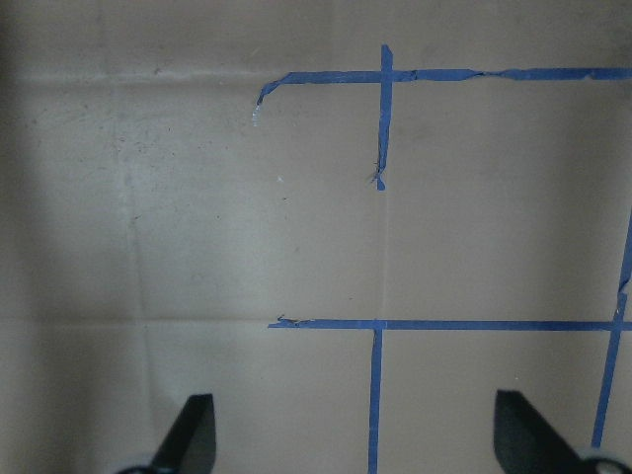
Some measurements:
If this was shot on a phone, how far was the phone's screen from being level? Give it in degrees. 15
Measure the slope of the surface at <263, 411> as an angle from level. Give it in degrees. 0
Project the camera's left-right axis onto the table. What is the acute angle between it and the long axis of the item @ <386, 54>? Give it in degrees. 88
